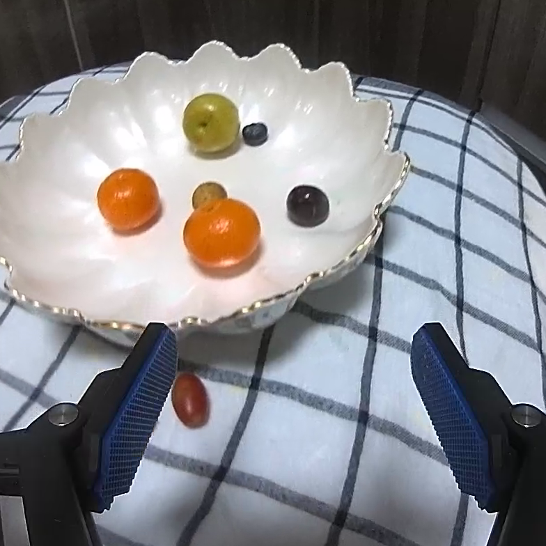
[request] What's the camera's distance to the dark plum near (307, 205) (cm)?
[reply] Approximately 28.1 cm.
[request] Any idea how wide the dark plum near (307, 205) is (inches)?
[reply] My estimate is 1.1 in.
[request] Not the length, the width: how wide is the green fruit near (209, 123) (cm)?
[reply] About 4.7 cm.
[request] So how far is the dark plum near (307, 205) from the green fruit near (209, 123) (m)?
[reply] 0.109 m
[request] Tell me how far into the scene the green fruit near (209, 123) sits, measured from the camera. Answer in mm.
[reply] 327 mm from the camera.
